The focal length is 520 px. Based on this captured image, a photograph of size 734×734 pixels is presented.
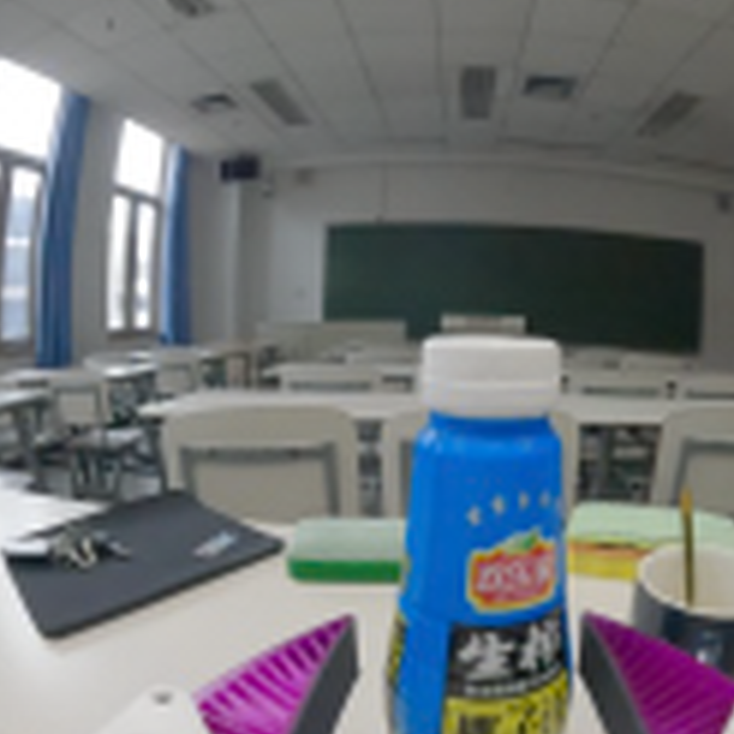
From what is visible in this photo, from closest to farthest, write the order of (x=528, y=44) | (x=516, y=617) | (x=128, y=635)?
(x=516, y=617), (x=128, y=635), (x=528, y=44)

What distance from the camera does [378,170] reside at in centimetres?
593.1

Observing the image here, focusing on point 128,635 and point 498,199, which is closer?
point 128,635

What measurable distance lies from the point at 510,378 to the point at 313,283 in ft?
19.876

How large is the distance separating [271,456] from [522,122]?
490.3cm

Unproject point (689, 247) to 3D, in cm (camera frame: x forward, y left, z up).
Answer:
(548.2, -388.3, 161.2)

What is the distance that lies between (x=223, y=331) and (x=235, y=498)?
5023mm

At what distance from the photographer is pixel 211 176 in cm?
577.2

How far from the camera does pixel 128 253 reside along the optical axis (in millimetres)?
4820

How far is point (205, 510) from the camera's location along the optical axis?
1.859 feet

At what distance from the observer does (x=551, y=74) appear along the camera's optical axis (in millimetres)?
3646

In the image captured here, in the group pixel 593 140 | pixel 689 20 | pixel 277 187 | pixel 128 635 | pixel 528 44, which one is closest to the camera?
pixel 128 635

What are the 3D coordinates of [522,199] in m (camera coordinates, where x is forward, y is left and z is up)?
(5.758, -1.741, 2.012)

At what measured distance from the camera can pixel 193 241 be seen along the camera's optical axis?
5.821 m

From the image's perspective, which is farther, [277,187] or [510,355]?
[277,187]

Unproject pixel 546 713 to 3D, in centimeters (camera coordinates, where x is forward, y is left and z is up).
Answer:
(12.8, -5.1, -10.6)

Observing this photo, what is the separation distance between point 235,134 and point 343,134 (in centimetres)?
115.0

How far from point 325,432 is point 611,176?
600.6 centimetres

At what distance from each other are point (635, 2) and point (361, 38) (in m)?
1.898

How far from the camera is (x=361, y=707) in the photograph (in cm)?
25.3

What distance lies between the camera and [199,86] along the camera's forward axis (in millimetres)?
3799

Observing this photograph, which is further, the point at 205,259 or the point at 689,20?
the point at 205,259

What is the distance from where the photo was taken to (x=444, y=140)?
17.863 feet
